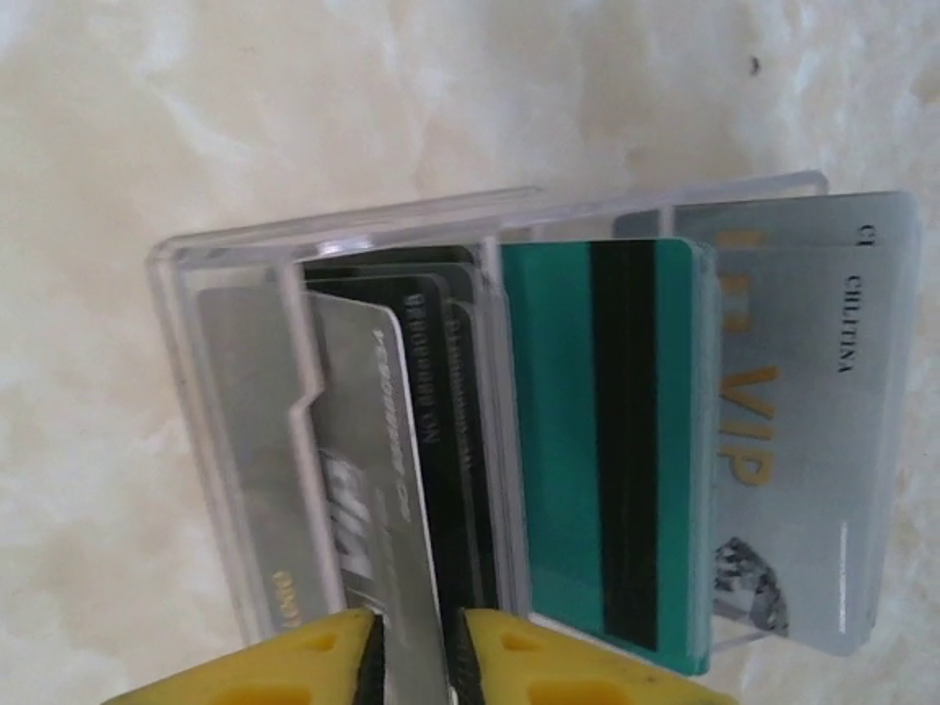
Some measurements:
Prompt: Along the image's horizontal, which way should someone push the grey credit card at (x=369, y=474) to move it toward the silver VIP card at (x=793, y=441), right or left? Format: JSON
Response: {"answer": "right"}

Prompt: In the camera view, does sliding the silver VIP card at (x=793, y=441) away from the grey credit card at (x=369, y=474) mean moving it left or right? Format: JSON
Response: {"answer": "right"}

